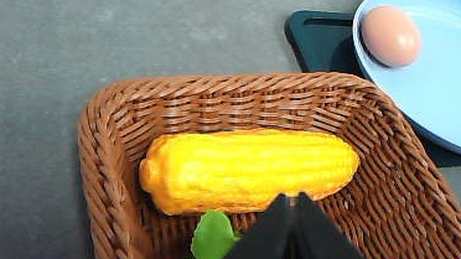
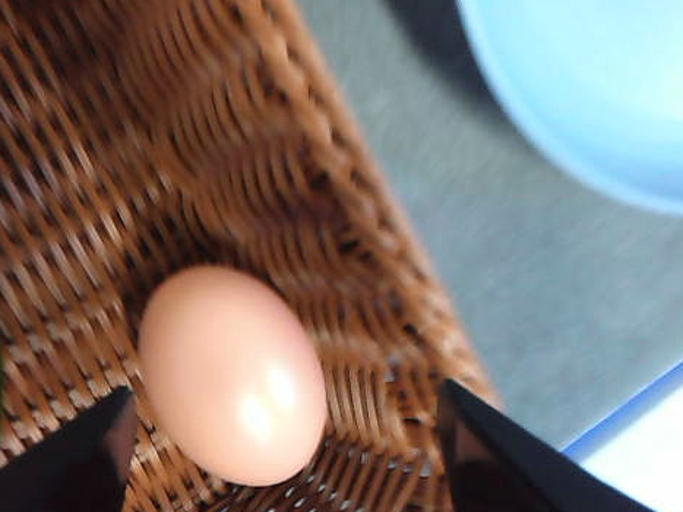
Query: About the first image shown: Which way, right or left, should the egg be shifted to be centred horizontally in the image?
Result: left
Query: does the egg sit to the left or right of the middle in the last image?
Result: left
